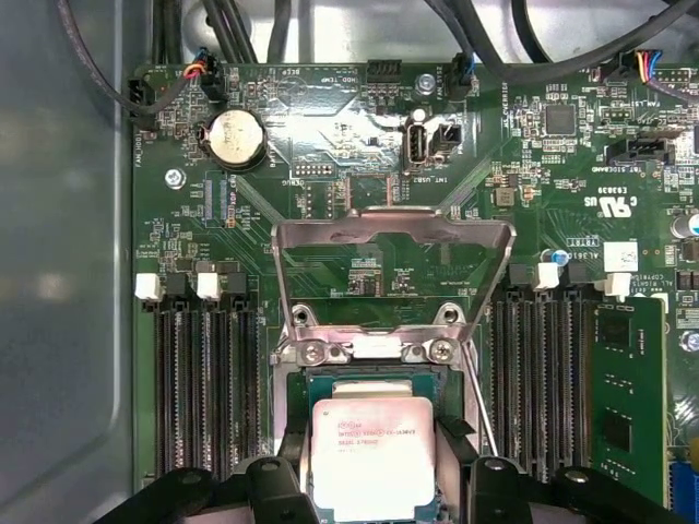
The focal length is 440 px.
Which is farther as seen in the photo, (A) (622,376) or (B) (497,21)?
(B) (497,21)

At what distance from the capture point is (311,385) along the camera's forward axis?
155 mm

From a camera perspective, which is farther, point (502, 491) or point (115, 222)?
point (115, 222)

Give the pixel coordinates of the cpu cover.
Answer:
(393, 224)

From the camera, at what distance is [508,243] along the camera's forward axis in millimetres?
162

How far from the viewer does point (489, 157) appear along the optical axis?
16.4cm

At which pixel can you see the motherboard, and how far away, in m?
(329, 109), 0.164 m

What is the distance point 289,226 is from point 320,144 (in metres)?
0.033

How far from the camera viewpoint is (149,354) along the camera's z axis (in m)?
0.159

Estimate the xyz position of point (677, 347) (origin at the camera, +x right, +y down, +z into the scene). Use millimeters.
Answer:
(126, 31, 164)

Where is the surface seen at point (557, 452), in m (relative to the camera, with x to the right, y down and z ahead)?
(0.078, 0.069, 0.159)

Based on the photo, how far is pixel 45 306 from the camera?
11.7 centimetres

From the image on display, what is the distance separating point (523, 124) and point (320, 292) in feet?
0.329

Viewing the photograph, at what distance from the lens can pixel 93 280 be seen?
14.1 cm

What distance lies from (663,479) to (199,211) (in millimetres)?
176

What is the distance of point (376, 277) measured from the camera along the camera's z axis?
162 mm

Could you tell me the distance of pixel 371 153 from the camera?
0.164 m

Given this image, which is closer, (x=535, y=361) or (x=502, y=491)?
(x=502, y=491)

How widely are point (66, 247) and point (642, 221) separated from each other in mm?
200
